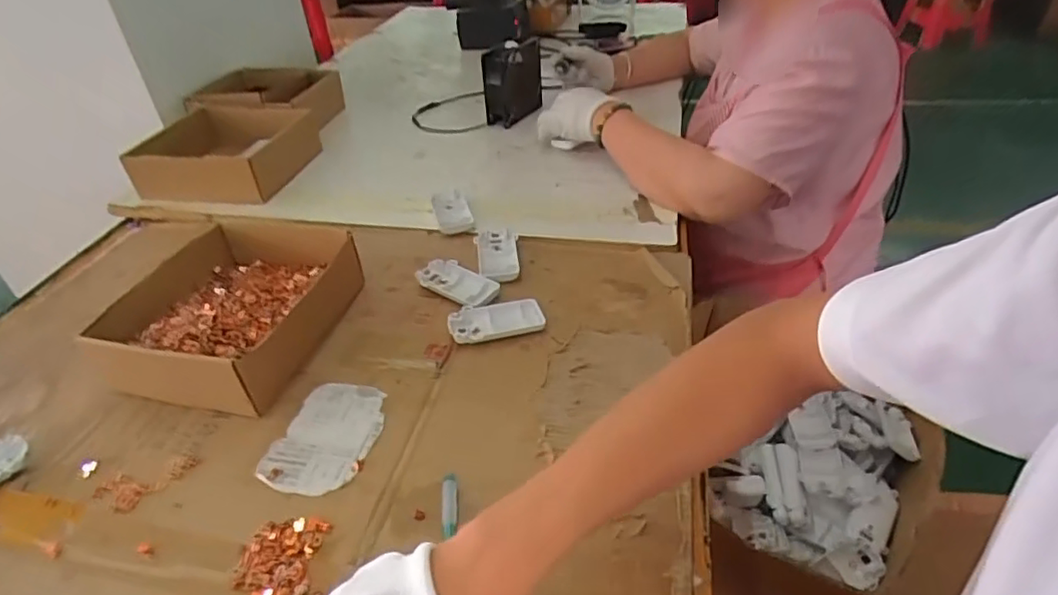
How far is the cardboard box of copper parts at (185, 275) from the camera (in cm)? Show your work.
Edges: (136, 395), (339, 228)
Actual span ≈ 27.1 cm
Apparent span = √((339 − 136)² + (395 − 228)²) = 263 px
Focal length ≈ 610 px
Distance from the camera = focal length × actual span / apparent span = 610 × 27.1 / 263 = 62.9 cm
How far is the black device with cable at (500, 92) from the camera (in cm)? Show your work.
Edges: (411, 116), (542, 101)
Actual span ≈ 22.5 cm
Apparent span = √((542 − 411)² + (116 − 101)²) = 132 px
Distance from the camera = focal length × actual span / apparent span = 610 × 22.5 / 132 = 104.0 cm
